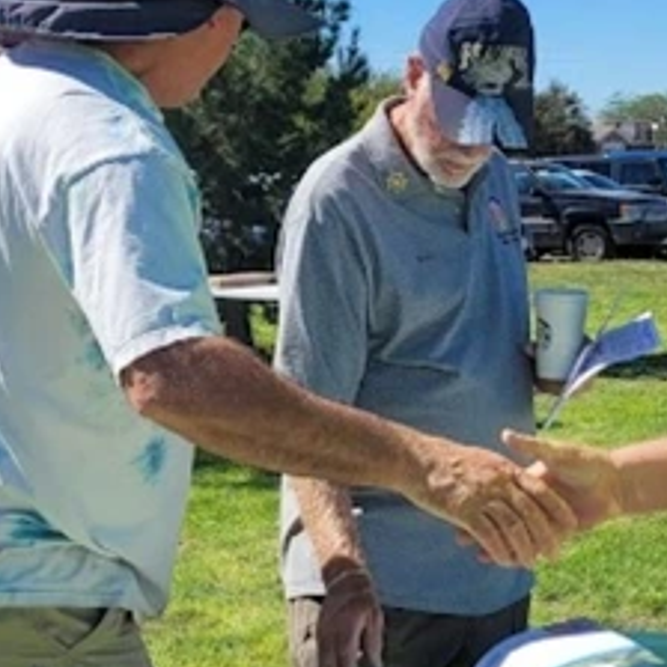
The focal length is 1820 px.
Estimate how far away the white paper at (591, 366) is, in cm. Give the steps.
Endpoints: (541, 426), (661, 340)
Physical size: about 24.4 cm
Size in pixels = sqrt((661 - 541)^2 + (426 - 340)^2) = 148 px
Distance = focal length * physical size / size in pixels = 1820 * 24.4 / 148 = 300.1 cm
